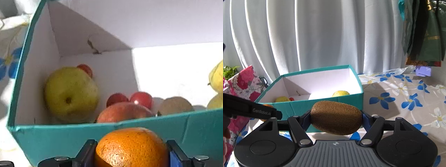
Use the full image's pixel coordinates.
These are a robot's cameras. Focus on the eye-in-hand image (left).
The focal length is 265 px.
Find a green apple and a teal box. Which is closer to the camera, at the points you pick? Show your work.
Green apple: pixel (71, 94), depth ≈ 26.6 cm
Teal box: pixel (199, 132), depth ≈ 18.8 cm
Comparison: 18.8 < 26.6
Closer: teal box
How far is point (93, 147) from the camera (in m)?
0.13
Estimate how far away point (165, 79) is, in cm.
34.4
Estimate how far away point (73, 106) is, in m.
0.27
